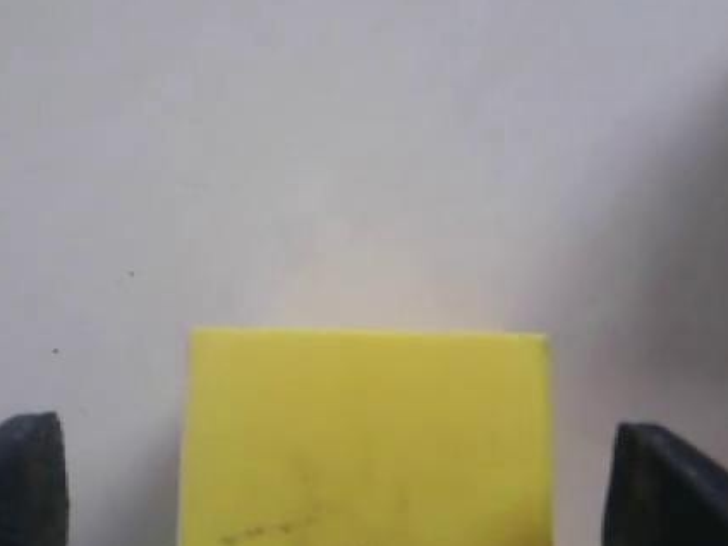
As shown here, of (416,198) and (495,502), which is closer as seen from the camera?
(495,502)

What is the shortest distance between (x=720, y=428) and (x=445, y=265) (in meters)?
0.069

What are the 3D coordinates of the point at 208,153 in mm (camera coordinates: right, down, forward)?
(-38, -29, 205)

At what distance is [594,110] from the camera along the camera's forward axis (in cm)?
20.0

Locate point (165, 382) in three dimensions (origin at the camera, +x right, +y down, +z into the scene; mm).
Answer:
(-47, 26, 199)

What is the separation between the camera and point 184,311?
0.201m

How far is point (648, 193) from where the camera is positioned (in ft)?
0.646

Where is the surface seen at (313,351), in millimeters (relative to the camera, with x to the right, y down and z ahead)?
(-8, 13, 138)

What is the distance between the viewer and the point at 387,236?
0.200 meters

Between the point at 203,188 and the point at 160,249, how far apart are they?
0.018 metres

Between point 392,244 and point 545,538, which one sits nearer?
point 545,538

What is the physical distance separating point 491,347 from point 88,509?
11.2 centimetres

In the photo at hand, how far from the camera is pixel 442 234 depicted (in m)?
0.199

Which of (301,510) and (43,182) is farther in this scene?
(43,182)

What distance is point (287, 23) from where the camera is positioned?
0.208 m

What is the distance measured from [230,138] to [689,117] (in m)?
0.108

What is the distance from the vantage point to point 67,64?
210mm

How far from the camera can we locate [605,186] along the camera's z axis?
19.8 centimetres

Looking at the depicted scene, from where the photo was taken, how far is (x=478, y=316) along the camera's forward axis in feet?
0.643

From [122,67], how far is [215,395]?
0.352 ft

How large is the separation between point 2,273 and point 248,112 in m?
0.072
